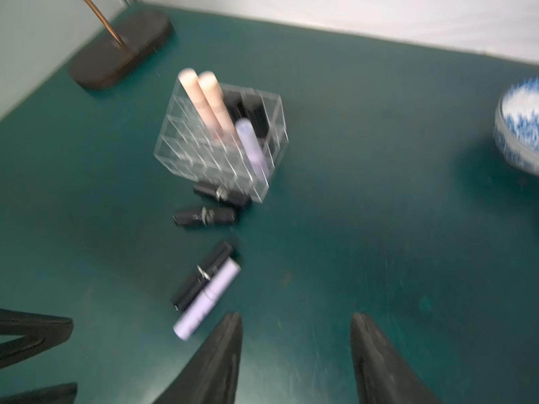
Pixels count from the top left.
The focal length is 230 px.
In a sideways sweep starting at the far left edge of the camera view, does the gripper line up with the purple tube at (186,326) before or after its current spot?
before

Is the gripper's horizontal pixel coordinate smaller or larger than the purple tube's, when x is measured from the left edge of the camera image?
larger

